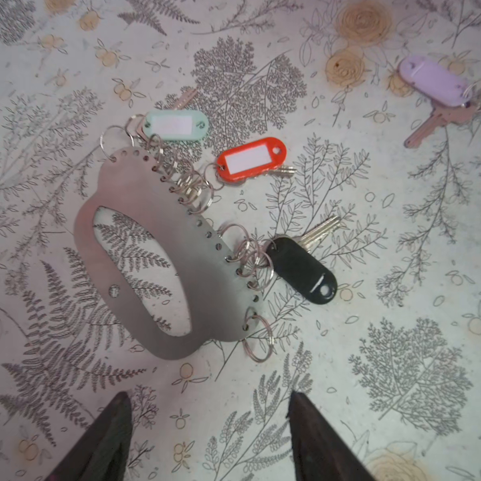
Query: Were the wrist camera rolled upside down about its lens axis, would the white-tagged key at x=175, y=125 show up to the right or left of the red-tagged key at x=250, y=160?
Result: right
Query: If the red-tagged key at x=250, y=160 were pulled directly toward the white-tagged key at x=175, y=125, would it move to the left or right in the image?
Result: left
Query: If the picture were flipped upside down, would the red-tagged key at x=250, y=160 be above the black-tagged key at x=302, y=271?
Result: no
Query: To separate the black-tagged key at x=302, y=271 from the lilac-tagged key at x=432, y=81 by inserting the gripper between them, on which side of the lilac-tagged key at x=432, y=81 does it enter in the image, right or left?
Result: left
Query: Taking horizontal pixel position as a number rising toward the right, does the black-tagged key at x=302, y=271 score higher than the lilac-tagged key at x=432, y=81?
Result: no
